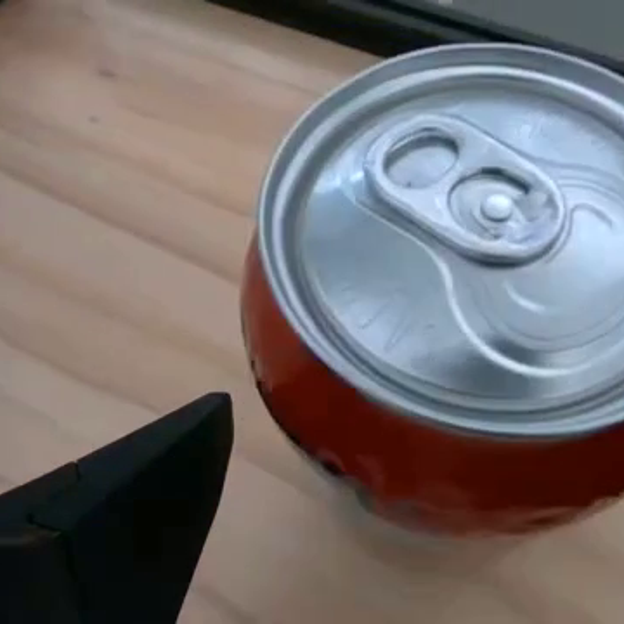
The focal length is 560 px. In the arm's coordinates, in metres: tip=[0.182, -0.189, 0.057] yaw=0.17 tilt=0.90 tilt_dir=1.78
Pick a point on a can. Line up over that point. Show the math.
Can: at (496, 266)
Going straight down, the gripper lands at: (433, 410)
Error right in the image ≈ 0.006 m
Error up in the image ≈ 0.000 m
Image right, in the arm's axes = (cos(yaw), sin(yaw)) = (cos(0.17), sin(0.17)) = (0.986, 0.169)
Image up, in the arm's axes = (-sin(yaw), cos(yaw)) = (-0.169, 0.986)
Move = error right * image right + error up * image up = 0.006 * (0.986, 0.169) + 0.000 * (-0.169, 0.986) = (0.006, 0.001) m
Goal = tip + move = (0.182, -0.189) + (0.006, 0.001) = (0.188, -0.188) m
Distance to move = sqrt(0.006^2 + 0.001^2) = 0.006 m
Lined up to begin with (within 0.02 m)? 0.006 < 0.02, so yes
